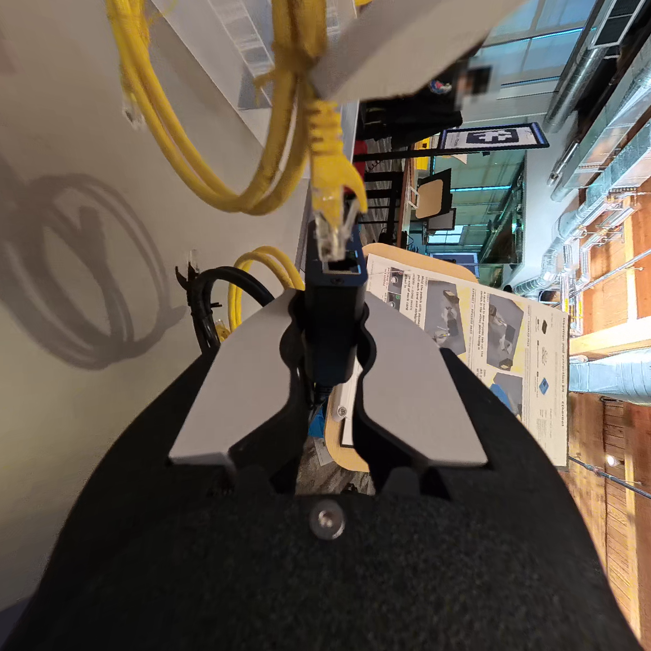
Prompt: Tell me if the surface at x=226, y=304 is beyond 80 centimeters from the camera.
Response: No.

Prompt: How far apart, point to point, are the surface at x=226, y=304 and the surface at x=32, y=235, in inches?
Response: Around 6.8 inches, point to point.

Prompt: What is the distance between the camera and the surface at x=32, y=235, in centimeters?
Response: Its depth is about 17.4 centimeters.

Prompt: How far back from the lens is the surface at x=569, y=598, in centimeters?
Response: The depth is 4.3 centimeters.

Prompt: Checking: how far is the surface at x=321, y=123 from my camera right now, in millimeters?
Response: The camera is 65 millimeters from the surface at x=321, y=123.

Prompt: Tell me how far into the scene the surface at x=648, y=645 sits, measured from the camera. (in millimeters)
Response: 2749 millimeters, roughly.

